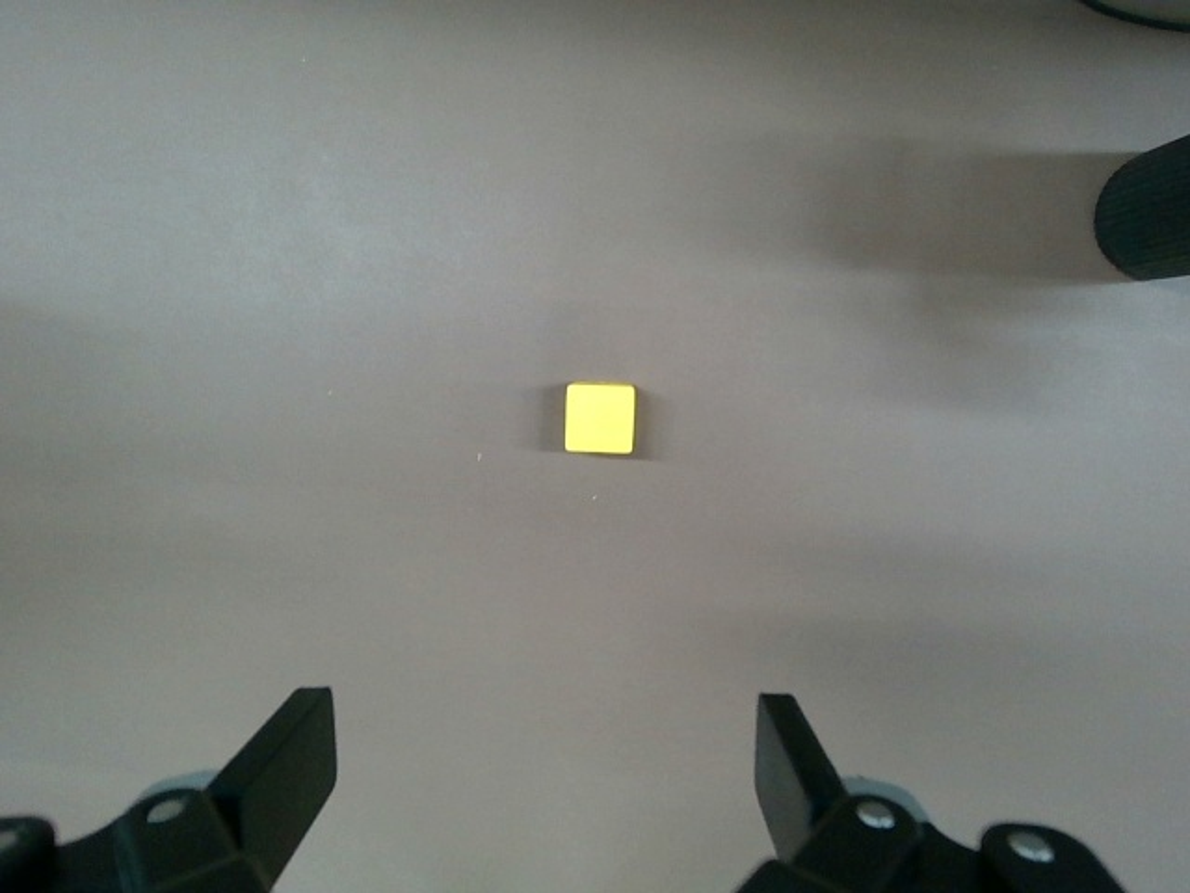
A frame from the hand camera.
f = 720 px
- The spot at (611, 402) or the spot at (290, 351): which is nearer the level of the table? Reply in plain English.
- The spot at (290, 351) is lower.
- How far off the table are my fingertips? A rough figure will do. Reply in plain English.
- I'd estimate 42 cm.
